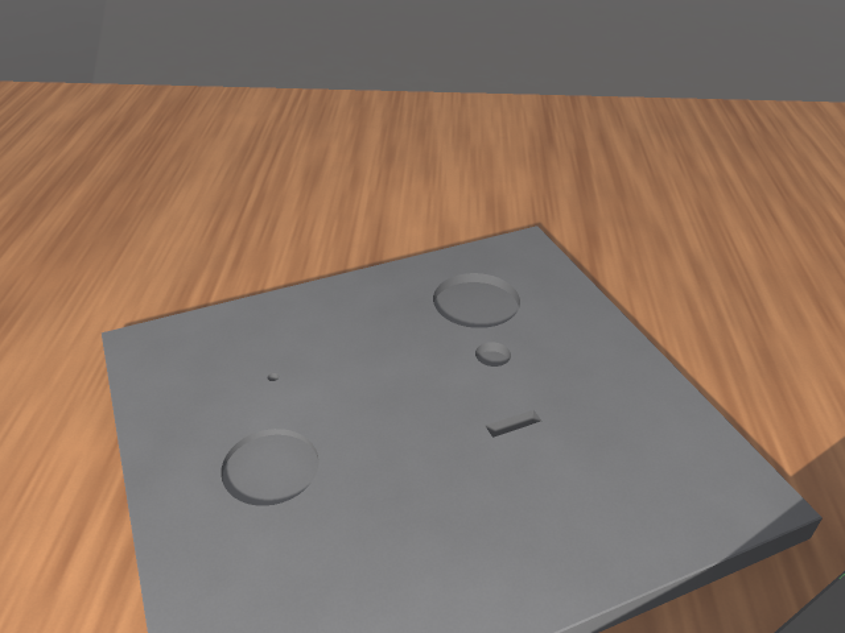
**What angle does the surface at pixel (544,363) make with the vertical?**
90°

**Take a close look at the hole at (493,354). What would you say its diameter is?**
14 millimetres

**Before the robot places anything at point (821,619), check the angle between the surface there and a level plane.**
0°

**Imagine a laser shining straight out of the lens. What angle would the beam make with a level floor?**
40°

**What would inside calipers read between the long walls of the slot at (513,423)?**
6 millimetres

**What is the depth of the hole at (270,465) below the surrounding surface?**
3 millimetres

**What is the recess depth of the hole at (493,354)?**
5 millimetres

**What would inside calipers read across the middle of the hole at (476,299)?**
37 millimetres

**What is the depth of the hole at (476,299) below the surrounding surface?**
5 millimetres

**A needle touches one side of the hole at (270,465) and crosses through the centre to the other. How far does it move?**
32 millimetres

